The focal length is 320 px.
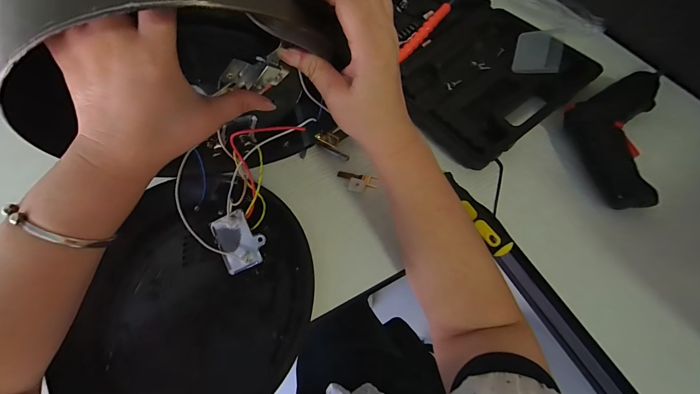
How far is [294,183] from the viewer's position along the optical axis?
0.40 metres

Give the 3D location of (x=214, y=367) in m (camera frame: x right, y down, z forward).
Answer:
(-0.131, 0.165, 0.313)

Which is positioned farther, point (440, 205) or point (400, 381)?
point (400, 381)

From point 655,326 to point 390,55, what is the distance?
1.147ft

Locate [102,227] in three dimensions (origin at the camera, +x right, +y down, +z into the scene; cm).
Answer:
(-17.9, 2.2, 23.4)

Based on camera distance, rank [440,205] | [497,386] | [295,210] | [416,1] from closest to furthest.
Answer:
[497,386]
[440,205]
[295,210]
[416,1]

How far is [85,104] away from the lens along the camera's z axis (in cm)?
20.7

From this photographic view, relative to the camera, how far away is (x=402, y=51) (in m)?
0.45

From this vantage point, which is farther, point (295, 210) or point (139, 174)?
point (295, 210)

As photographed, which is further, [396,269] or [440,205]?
[396,269]

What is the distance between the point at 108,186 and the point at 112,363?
217 millimetres

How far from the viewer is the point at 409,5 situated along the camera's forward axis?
1.659 feet

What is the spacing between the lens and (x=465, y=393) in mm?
231

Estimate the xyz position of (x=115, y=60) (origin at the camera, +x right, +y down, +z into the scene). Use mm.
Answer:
(-140, -82, 194)

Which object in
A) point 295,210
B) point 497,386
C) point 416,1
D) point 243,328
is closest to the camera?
point 497,386

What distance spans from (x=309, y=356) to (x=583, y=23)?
663 millimetres

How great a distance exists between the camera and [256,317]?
0.33m

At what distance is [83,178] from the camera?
211 millimetres

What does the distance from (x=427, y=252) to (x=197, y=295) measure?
245 millimetres

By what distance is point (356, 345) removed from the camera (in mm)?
611

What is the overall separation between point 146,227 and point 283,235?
16.6 centimetres

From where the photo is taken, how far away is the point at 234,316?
331 mm

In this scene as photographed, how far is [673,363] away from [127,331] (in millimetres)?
513
